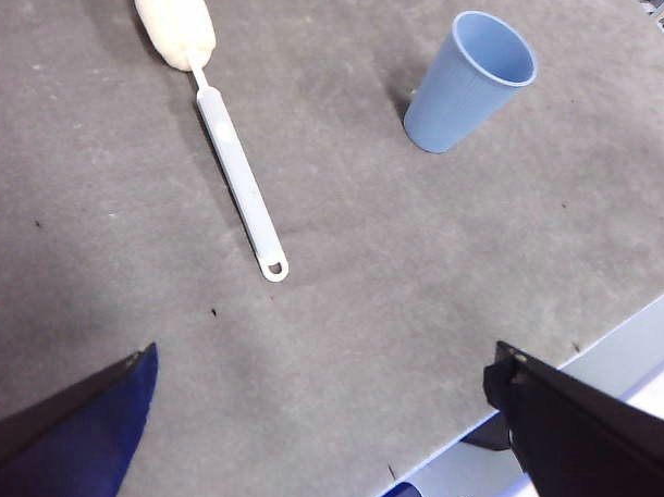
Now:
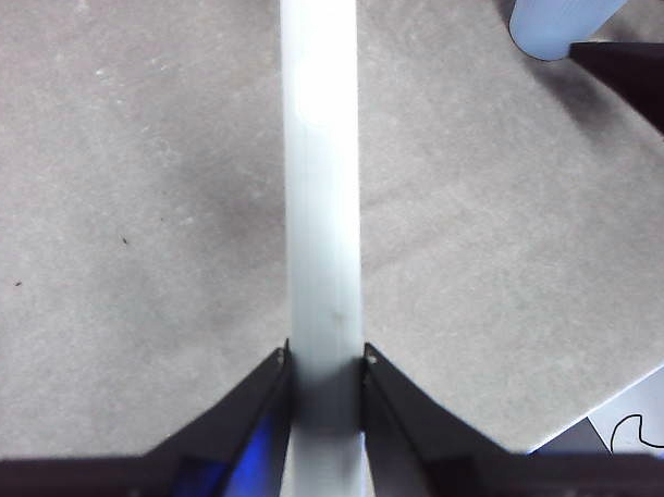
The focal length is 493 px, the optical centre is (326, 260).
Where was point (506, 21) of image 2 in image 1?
[401, 117]
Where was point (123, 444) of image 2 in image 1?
hidden
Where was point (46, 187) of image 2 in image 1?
out of view
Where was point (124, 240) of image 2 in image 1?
[37, 224]
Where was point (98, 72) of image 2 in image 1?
[35, 67]
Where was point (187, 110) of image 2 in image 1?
[124, 119]
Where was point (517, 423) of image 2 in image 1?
[410, 436]
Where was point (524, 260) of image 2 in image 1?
[414, 297]
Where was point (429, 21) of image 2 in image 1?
[344, 103]
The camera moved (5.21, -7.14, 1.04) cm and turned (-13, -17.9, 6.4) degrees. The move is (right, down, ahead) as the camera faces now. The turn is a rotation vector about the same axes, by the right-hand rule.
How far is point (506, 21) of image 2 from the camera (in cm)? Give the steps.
In image 1: (401, 117)
Lens distortion: small
Corrected for the turn = (401, 117) rotated by (13, 17.9, -6.4) degrees = (563, -59)
Parallax in y = -59 - 21 = -80 px
Pixels from centre = -59 - 260 = -319 px
Depth = (focal length * move down - pixels from centre * move ahead) / parallax = (493 * (-7.14) - (-319) * 1.04) / (-80) = (-3520.02 - (-331.76)) / (-80) = -3188.26 / (-80) = 39.9 cm
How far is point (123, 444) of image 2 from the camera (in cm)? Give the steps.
In image 1: hidden, so can't triangulate
Depth by eye ~ 30.4 cm
